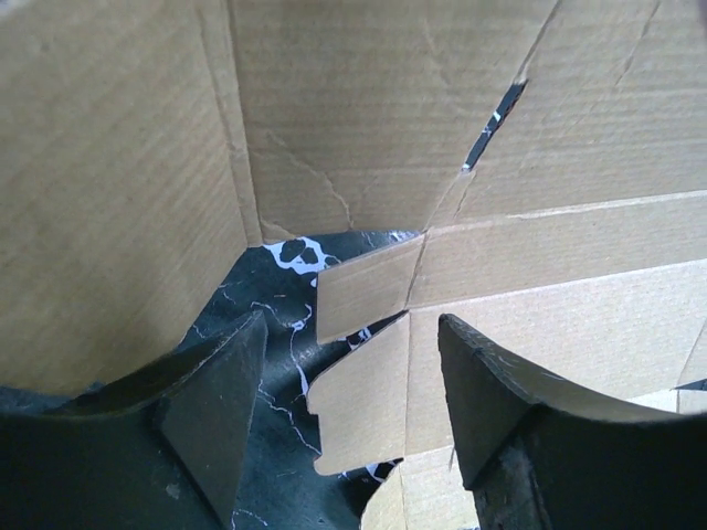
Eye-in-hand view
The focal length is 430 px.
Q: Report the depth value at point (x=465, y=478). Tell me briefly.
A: It's about 4.6 in away.
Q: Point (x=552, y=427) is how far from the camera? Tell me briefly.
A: Maybe 2.6 in.
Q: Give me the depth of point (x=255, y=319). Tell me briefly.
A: I'd say 5.4 in.
